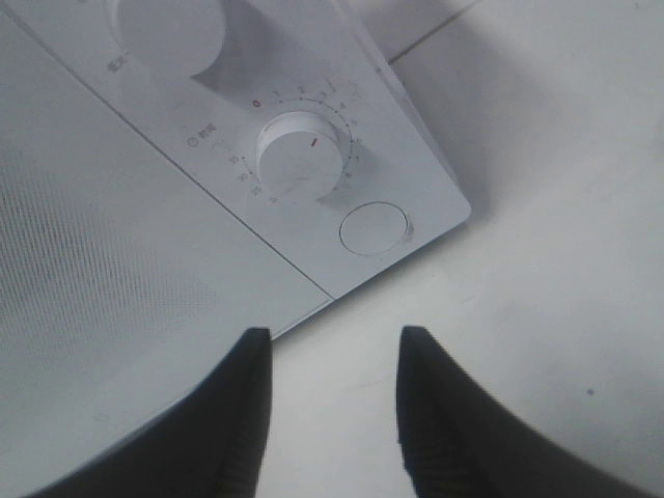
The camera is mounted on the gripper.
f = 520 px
Query: Which is closer: pixel (445, 44), pixel (434, 190)?
Result: pixel (434, 190)
Query: distance from camera to the round button @ (376, 227) (meters)? Just the number.
Result: 0.265
Query: Give the 3D distance separating pixel (652, 199) and the round button @ (376, 227). Use meters. Just the number.
Result: 0.126
Query: Camera distance of pixel (354, 222) (meters)? Just the number.
Result: 0.261
Query: For this image, is pixel (158, 126) less than 0.4 m away from the camera?
Result: yes
Query: Not the pixel distance, the real one: how far is pixel (150, 475) from pixel (354, 222) (meters)? Just the number.
Result: 0.204
Query: I need to know: is pixel (551, 248) nearer the camera than pixel (150, 475) is?
Result: no
Query: Tell me how far it is between pixel (434, 190) and pixel (445, 44). Use meters. Just the number.
Result: 0.240
